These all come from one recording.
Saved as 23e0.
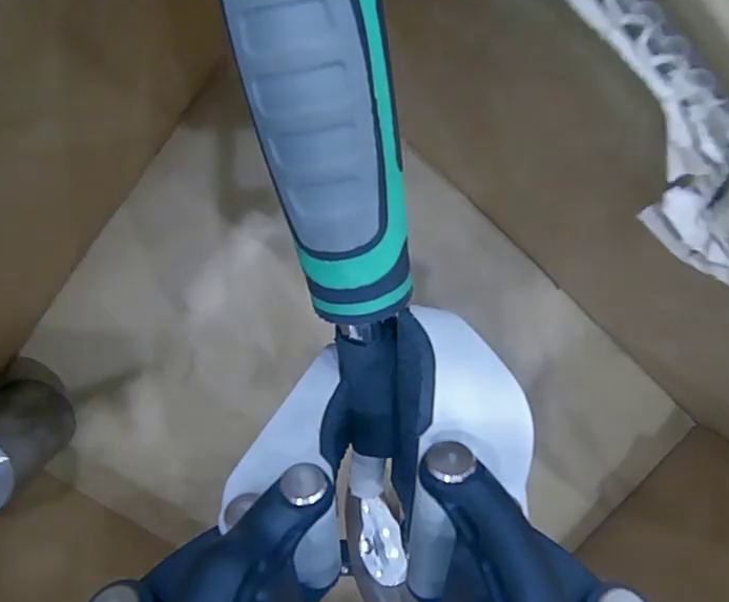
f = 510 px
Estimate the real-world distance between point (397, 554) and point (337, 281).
roughly 6.7 centimetres

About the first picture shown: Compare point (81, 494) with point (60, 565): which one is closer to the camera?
point (60, 565)

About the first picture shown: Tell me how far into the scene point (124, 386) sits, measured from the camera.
roughly 23.5 centimetres

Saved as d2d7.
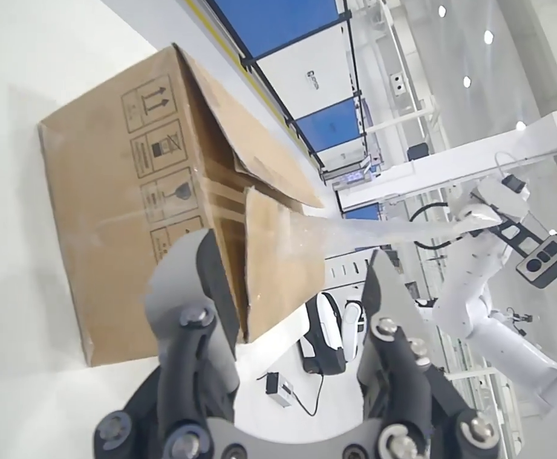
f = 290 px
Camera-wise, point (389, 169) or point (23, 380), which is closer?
point (23, 380)

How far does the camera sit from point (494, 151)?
roughly 579.5 centimetres

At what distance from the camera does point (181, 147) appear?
roughly 22.7 centimetres

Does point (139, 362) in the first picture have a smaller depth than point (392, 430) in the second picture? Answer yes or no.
no

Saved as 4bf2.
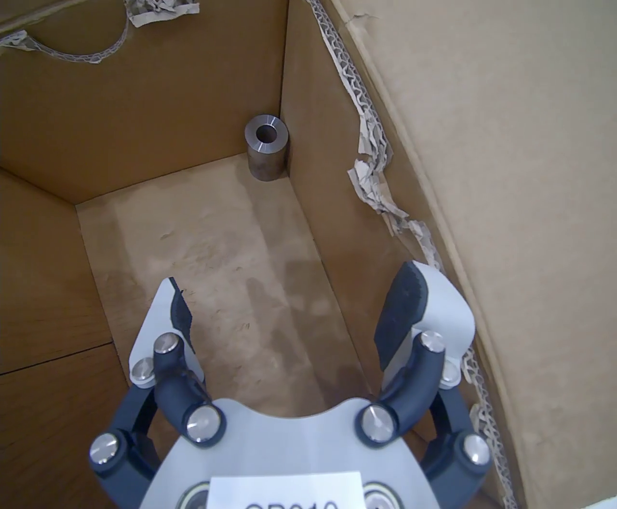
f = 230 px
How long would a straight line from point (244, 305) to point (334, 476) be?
roughly 21.6 centimetres

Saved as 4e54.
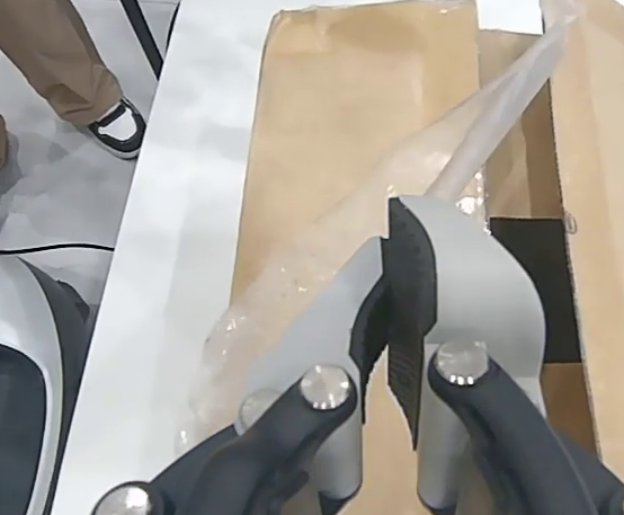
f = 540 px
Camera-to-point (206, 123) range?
roughly 47.9 centimetres

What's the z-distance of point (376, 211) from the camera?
roughly 25.2 centimetres

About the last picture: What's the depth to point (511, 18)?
roughly 50.6 centimetres

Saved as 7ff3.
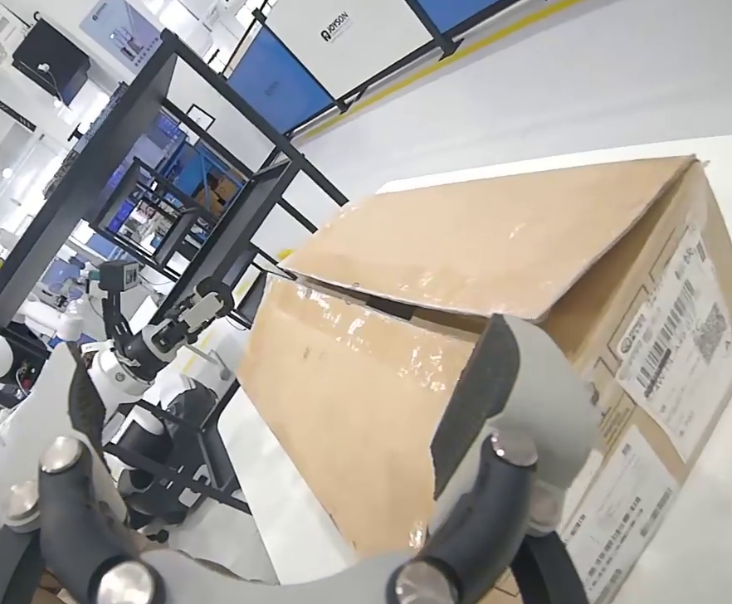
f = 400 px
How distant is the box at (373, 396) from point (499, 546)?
roughly 17.5 centimetres

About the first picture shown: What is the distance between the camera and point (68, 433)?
roughly 23.2 centimetres

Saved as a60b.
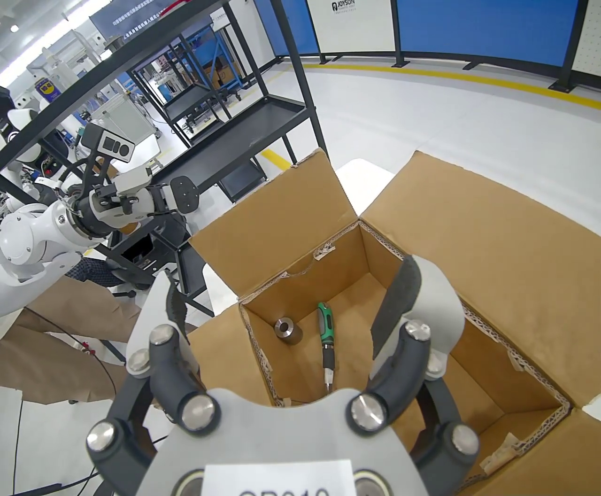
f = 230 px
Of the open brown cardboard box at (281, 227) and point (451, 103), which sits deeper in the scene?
point (451, 103)

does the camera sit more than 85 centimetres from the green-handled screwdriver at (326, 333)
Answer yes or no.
no

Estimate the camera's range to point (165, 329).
roughly 8.2 centimetres

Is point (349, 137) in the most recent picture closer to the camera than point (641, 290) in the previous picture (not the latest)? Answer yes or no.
no

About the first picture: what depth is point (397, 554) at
roughly 11.7 centimetres

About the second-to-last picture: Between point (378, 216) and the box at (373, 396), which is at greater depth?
point (378, 216)

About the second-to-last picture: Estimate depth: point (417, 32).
roughly 267.4 centimetres

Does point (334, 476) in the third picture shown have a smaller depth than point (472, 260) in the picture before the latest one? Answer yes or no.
yes

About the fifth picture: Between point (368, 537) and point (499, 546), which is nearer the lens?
point (499, 546)

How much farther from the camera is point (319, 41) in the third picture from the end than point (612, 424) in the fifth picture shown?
9.4 centimetres

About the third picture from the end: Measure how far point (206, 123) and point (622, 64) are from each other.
roughly 33.3 centimetres

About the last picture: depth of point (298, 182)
roughly 32.0 centimetres

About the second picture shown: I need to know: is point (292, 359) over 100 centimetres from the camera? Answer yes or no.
yes

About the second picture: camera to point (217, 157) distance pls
roughly 24.7 centimetres

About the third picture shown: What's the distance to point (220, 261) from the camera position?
roughly 26.1 centimetres

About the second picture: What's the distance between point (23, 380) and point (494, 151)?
roughly 750.1 centimetres

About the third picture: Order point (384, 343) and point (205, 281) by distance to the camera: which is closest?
point (384, 343)

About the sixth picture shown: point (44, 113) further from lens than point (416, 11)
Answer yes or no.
no

